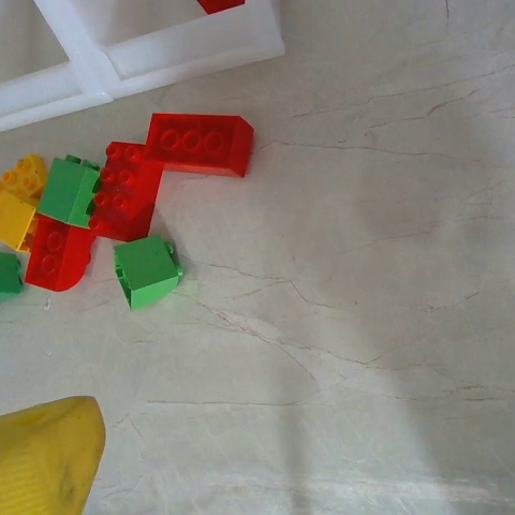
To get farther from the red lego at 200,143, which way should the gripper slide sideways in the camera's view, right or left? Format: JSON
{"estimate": "right"}
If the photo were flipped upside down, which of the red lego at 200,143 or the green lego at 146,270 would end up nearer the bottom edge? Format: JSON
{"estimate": "the red lego"}
